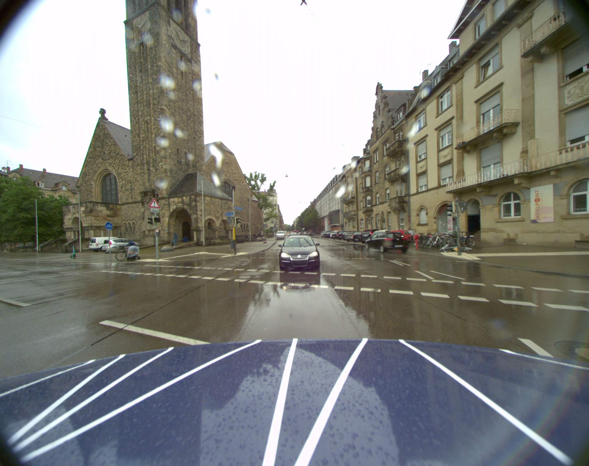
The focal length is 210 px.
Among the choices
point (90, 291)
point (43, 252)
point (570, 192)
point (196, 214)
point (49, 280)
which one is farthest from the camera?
point (43, 252)

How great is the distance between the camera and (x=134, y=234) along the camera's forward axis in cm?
3079

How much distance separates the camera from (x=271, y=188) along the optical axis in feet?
246

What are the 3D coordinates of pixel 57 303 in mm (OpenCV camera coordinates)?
(-6424, 1835, 5584)

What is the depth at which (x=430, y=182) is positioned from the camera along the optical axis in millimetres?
22248

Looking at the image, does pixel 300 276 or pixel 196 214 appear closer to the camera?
pixel 300 276

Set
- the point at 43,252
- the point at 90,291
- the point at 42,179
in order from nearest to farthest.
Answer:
1. the point at 90,291
2. the point at 43,252
3. the point at 42,179

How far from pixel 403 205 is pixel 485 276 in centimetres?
1274

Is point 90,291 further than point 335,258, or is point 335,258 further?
point 335,258

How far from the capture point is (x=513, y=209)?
566 inches

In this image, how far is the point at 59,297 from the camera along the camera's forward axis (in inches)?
245

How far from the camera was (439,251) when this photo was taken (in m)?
14.1

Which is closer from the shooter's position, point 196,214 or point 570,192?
point 570,192

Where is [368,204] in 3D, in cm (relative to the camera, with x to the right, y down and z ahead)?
(1329, -559, 3799)

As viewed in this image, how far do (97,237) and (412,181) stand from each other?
4329cm

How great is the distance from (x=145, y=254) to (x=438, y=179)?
3051 centimetres

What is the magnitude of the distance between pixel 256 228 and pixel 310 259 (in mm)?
45028

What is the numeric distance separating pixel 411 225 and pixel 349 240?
9.11 m

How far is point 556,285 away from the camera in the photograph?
11.9 meters

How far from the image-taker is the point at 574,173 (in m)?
11.1

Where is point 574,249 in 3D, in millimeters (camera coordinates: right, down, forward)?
(14983, 756, 11107)

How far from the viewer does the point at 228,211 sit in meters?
31.1

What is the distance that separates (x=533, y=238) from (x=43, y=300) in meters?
23.4
